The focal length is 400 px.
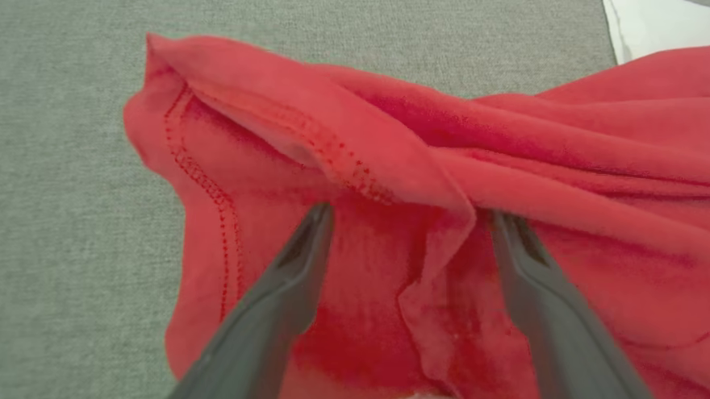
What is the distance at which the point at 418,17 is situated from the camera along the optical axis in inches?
7.62

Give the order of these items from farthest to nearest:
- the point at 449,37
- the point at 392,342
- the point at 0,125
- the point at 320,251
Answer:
the point at 449,37, the point at 0,125, the point at 392,342, the point at 320,251

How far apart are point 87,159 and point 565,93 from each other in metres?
0.189

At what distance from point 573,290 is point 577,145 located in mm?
63

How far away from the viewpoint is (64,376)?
0.119 m

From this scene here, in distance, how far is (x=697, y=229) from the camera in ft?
0.346

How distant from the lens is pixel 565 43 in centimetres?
18.8

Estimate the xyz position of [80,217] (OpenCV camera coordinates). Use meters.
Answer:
(-0.091, 0.006, 0.140)

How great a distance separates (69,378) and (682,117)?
0.742ft

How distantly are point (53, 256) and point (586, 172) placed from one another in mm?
175

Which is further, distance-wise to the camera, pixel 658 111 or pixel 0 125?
pixel 0 125

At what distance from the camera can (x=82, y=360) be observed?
120 mm

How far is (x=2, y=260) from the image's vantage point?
0.133 meters

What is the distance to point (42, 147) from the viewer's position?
15.2 cm

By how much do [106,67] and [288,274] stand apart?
14.0cm

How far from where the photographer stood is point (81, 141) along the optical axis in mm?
153

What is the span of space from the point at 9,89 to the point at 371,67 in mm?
144

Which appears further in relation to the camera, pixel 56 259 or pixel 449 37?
pixel 449 37

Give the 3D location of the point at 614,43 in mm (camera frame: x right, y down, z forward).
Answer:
(138, -84, 190)

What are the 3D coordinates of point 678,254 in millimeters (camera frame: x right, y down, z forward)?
(98, 17, 105)

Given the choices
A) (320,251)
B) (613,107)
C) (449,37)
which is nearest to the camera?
(320,251)

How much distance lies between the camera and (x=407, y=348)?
0.114 m
